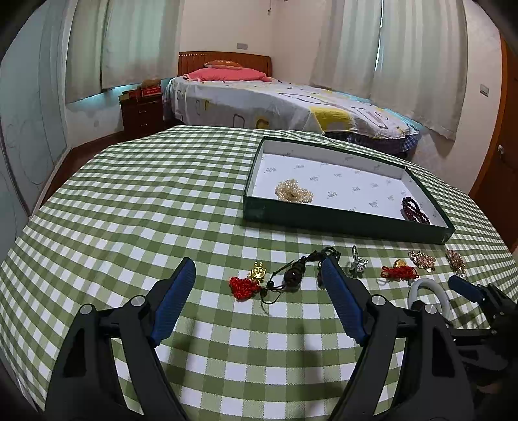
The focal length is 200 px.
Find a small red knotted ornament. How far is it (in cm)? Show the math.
Pixel: (243, 288)
Opposite edges: (231, 291), (257, 281)
Size in pixels = √((257 - 231)² + (291 - 281)²) = 28 px
Real size ≈ 2.3 cm
Depth = focal length × real size / size in pixels = 200 × 2.3 / 28 = 16.4 cm
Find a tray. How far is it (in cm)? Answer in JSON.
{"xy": [358, 192], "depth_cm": 30.8}
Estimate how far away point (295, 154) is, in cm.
38.3
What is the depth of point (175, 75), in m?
1.748
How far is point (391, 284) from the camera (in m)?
0.172
